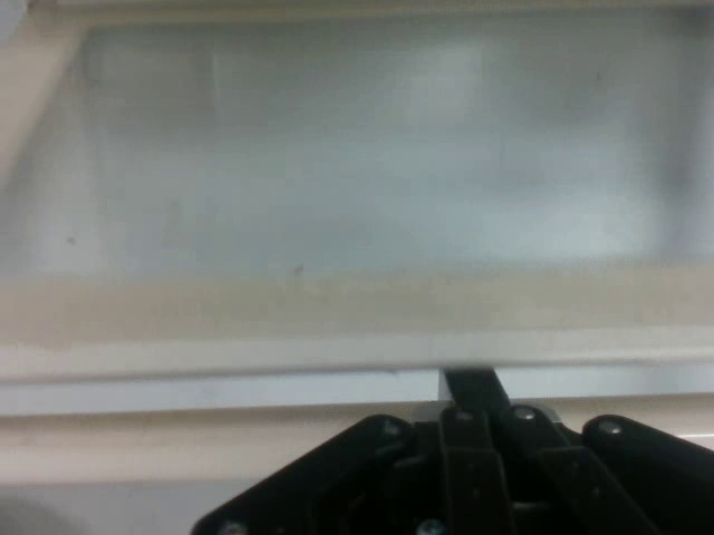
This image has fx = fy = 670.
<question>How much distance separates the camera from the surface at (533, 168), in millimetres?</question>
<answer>350 mm</answer>
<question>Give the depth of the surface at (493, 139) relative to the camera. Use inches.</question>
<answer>14.0 in</answer>
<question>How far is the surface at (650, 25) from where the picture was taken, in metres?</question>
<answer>0.363 m</answer>
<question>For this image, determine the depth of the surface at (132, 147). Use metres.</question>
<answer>0.361 m</answer>
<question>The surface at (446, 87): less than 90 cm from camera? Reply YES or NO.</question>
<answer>YES</answer>
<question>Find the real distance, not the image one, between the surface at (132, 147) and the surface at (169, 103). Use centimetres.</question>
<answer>3.1 cm</answer>
